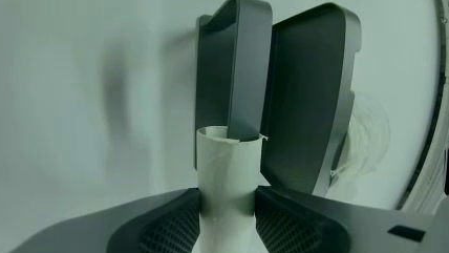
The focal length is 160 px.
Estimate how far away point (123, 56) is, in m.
0.117
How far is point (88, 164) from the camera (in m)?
0.127
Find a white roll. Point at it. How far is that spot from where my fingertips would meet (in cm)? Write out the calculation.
Where the fingertips would meet: pixel (232, 187), depth: about 11.0 cm
White roll: pixel (229, 164), depth: about 7.8 cm
Forward = object depth - fingertip depth = 7.8 - 11.0 = -3.2 cm
Right of the fingertips: about -0.4 cm
Down from the fingertips: about -2.8 cm
Total distance = sqrt(forward^2 + right^2 + down^2) = sqrt((-3.2)^2 + (-0.4)^2 + (-2.8)^2) = 4.3 cm
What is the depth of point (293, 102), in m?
0.132
